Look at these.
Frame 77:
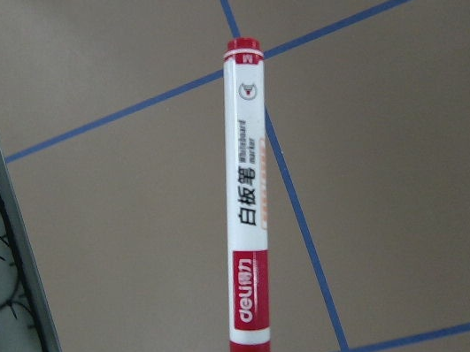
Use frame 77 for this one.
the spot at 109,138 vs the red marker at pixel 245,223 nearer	The red marker at pixel 245,223.
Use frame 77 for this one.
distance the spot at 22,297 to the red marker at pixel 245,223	139.4 cm.
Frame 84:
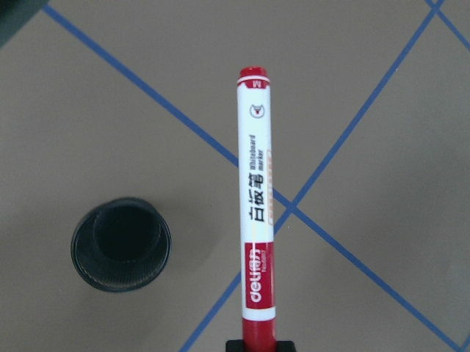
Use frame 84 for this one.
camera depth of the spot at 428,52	53.5 cm.
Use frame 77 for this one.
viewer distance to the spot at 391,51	50.4 cm.
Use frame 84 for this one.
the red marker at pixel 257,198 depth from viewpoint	14.8 cm.
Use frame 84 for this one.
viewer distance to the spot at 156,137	44.2 cm.
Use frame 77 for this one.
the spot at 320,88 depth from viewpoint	52.5 cm.
